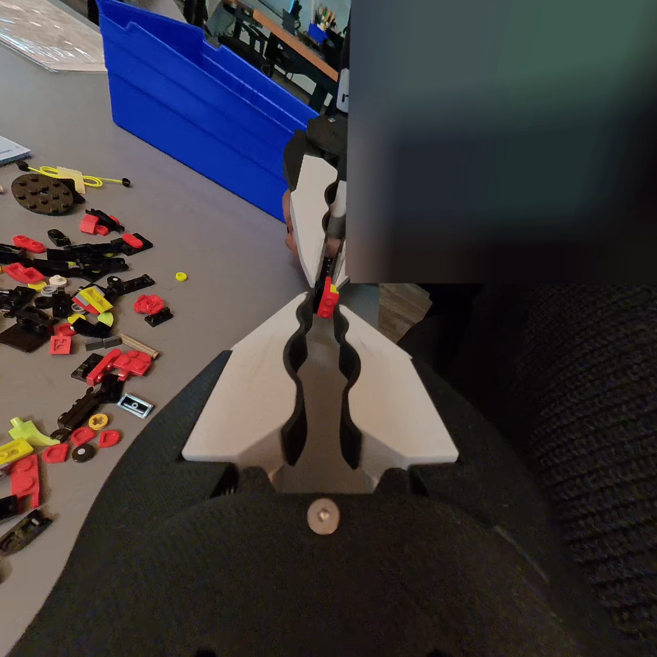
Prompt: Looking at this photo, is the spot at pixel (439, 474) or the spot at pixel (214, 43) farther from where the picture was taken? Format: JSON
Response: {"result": "spot at pixel (214, 43)"}

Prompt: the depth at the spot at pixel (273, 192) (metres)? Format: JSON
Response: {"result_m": 0.349}

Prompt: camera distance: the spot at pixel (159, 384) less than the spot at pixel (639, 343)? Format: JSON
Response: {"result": false}

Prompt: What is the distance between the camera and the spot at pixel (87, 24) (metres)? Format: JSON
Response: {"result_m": 0.471}

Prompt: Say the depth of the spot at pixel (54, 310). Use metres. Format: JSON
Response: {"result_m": 0.161}

